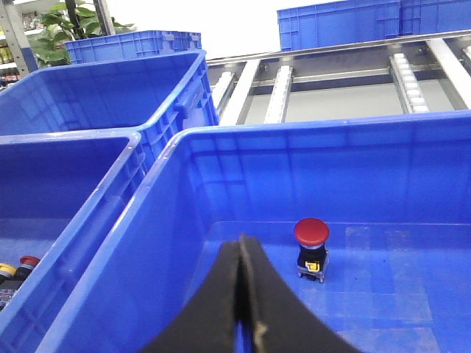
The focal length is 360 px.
open gripper how much for the red button near [311, 231]?
approx. 3.7 centimetres
In three-dimensional space, how far apart are the yellow cap near [10, 268] and the red button near [311, 231]?
approx. 42.8 centimetres
What's the distance to the blue bin near [386, 180] from the camera position?
approx. 44.9 centimetres
Estimate depth: the red button near [311, 231].
approx. 41.1 centimetres
Work out how far the blue box near [341, 22] is from the camera's viewpoint.
approx. 137.9 centimetres
